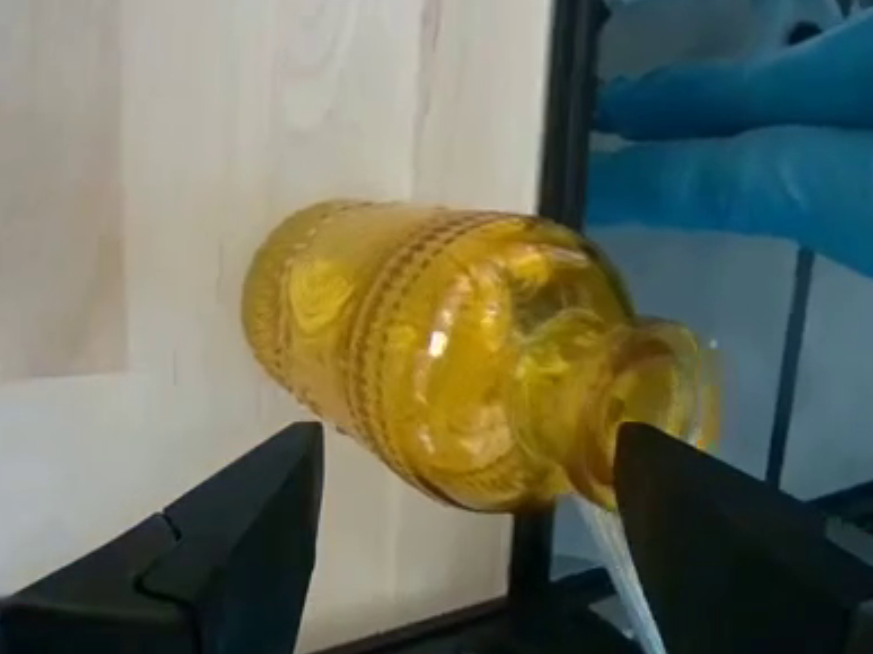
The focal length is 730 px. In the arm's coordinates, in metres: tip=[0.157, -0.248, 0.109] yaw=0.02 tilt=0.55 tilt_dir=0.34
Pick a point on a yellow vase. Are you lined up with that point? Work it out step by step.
Yellow vase: at (441, 323)
Spot straight below the gripper: (377, 402)
Error right in the picture: about 0.009 m
Error up in the picture: about 0.016 m
Picture right, in the arm's axes = (cos(yaw), sin(yaw)) = (cos(0.02), sin(0.02)) = (1.000, 0.020)
Picture up, in the arm's axes = (-sin(yaw), cos(yaw)) = (-0.020, 1.000)
Move = error right * picture right + error up * picture up = 0.009 * (1.000, 0.020) + 0.016 * (-0.020, 1.000) = (0.009, 0.016) m
Goal = tip + move = (0.157, -0.248) + (0.009, 0.016) = (0.166, -0.232) m
Length of the move = sqrt(0.009^2 + 0.016^2) = 0.018 m
Lined up (within 0.02 m)? 0.018 < 0.02, so yes
